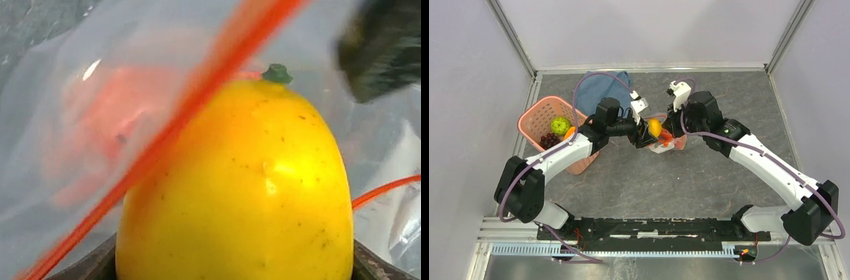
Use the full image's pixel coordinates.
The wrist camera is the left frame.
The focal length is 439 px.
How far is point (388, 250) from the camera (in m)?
0.34
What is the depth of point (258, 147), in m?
0.09
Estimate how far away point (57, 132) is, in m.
0.31
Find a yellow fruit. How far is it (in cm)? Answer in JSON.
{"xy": [237, 235], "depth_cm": 8.8}
